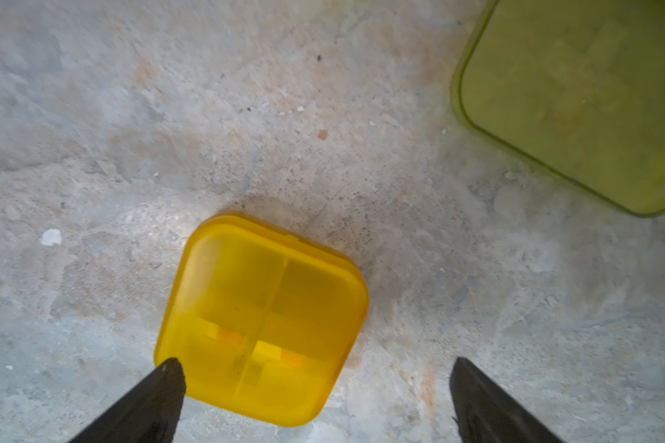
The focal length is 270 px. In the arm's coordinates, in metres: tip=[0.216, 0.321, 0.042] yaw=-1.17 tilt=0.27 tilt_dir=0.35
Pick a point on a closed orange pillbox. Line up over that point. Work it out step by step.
Closed orange pillbox: at (264, 318)
Where the gripper would land: (313, 347)
Offset right in the image ≈ -0.019 m
Offset up in the image ≈ 0.011 m
Image right, in the arm's axes = (cos(yaw), sin(yaw)) = (cos(-1.17), sin(-1.17)) = (0.390, -0.921)
Image up, in the arm's axes = (-sin(yaw), cos(yaw)) = (0.921, 0.390)
Move = offset right × image right + offset up × image up = -0.019 × (0.390, -0.921) + 0.011 × (0.921, 0.390) = (0.003, 0.022) m
Target = tip + move = (0.216, 0.321) + (0.003, 0.022) = (0.219, 0.343) m
Distance to move = √(0.003² + 0.022²) = 0.022 m
Lined up before the move (within 0.02 m)? 0.022 ≥ 0.02, so no
